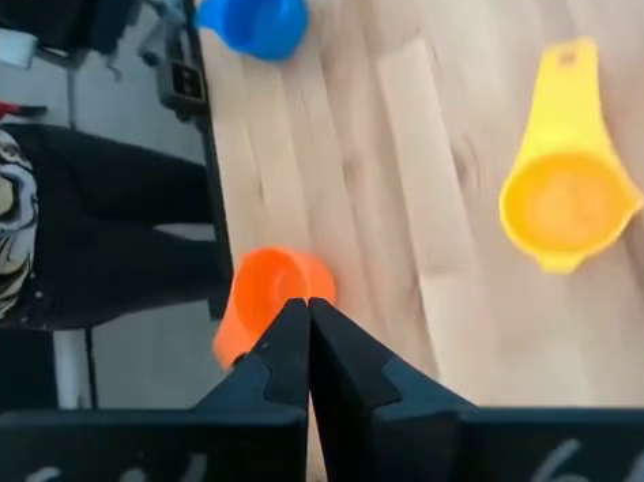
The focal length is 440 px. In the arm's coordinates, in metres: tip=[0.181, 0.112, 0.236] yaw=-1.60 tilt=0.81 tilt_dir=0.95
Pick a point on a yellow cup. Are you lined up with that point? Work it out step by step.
Yellow cup: pixel (569, 198)
Going straight down, the gripper lands at: (527, 284)
Offset right in the image ≈ 0.028 m
Offset up in the image ≈ 0.054 m
Image right, in the arm's axes = (cos(yaw), sin(yaw)) = (cos(-1.60), sin(-1.60)) = (-0.029, -1.000)
Image up, in the arm's axes = (-sin(yaw), cos(yaw)) = (1.000, -0.029)
Move = offset right * image right + offset up * image up = 0.028 * (-0.029, -1.000) + 0.054 * (1.000, -0.029) = (0.053, -0.030) m
New position = tip + move = (0.181, 0.112) + (0.053, -0.030) = (0.234, 0.082) m
Length of the move = sqrt(0.053^2 + (-0.030)^2) = 0.061 m
Lined up (within 0.02 m)? 0.061 >= 0.02, so no
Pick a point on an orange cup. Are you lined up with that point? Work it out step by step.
Orange cup: pixel (282, 275)
Going straight down, the gripper lands at: (527, 284)
Offset right in the image ≈ -0.192 m
Offset up in the image ≈ 0.003 m
Image right, in the arm's axes = (cos(yaw), sin(yaw)) = (cos(-1.60), sin(-1.60)) = (-0.029, -1.000)
Image up, in the arm's axes = (-sin(yaw), cos(yaw)) = (1.000, -0.029)
Move = offset right * image right + offset up * image up = -0.192 * (-0.029, -1.000) + 0.003 * (1.000, -0.029) = (0.009, 0.192) m
New position = tip + move = (0.181, 0.112) + (0.009, 0.192) = (0.190, 0.304) m
Length of the move = sqrt(0.009^2 + 0.192^2) = 0.192 m
Lined up (within 0.02 m)? 0.192 >= 0.02, so no
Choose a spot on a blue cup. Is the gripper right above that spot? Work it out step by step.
Blue cup: pixel (237, 14)
Going straight down, the gripper lands at: (527, 284)
Offset right in the image ≈ -0.239 m
Offset up in the image ≈ 0.261 m
Image right, in the arm's axes = (cos(yaw), sin(yaw)) = (cos(-1.60), sin(-1.60)) = (-0.029, -1.000)
Image up, in the arm's axes = (-sin(yaw), cos(yaw)) = (1.000, -0.029)
Move = offset right * image right + offset up * image up = -0.239 * (-0.029, -1.000) + 0.261 * (1.000, -0.029) = (0.268, 0.231) m
New position = tip + move = (0.181, 0.112) + (0.268, 0.231) = (0.449, 0.343) m
Length of the move = sqrt(0.268^2 + 0.231^2) = 0.354 m
Lined up (within 0.02 m)? 0.354 >= 0.02, so no
